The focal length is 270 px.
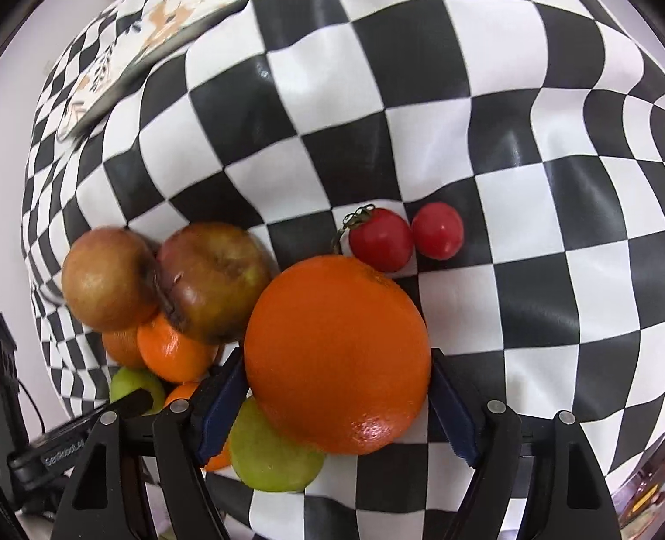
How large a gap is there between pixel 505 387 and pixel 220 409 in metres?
0.116

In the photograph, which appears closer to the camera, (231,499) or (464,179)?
(464,179)

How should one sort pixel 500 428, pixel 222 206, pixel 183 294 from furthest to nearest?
1. pixel 222 206
2. pixel 183 294
3. pixel 500 428

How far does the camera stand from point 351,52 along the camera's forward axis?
7.3 centimetres

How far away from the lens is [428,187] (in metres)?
0.105

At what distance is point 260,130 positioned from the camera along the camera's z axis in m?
0.094

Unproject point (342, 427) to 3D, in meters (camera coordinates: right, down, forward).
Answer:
(0.003, 0.050, 0.076)

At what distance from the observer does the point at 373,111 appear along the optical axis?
0.089m

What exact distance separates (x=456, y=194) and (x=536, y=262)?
46 millimetres

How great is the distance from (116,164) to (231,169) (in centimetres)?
6.8

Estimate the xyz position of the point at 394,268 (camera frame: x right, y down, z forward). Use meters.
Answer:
(0.026, -0.001, 0.110)

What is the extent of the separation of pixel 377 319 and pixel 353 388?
22mm

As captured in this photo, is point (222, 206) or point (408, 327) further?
point (222, 206)

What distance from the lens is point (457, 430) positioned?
6.6 centimetres

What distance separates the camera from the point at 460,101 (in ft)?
0.269

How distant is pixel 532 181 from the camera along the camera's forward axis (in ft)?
0.284

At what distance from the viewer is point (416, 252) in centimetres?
11.0

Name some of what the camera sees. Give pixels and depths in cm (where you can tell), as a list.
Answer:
- green fruit (272, 455): 9.7 cm
- patterned tray (132, 62)
